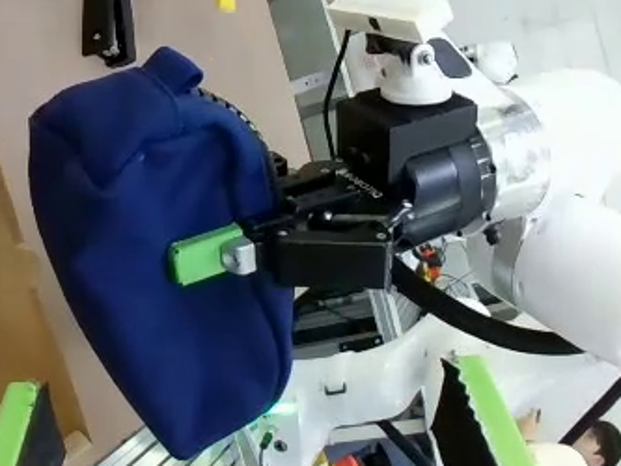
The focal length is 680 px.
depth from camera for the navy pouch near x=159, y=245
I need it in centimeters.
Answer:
Around 31.1 cm.
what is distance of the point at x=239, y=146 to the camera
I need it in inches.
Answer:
Around 12.0 in.
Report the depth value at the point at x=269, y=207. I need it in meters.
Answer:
Around 0.343 m.
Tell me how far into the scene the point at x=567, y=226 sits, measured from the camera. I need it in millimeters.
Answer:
Around 439 mm.
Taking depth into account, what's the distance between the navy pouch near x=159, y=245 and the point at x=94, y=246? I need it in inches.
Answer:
Around 1.6 in.
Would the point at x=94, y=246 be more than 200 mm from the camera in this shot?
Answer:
Yes.
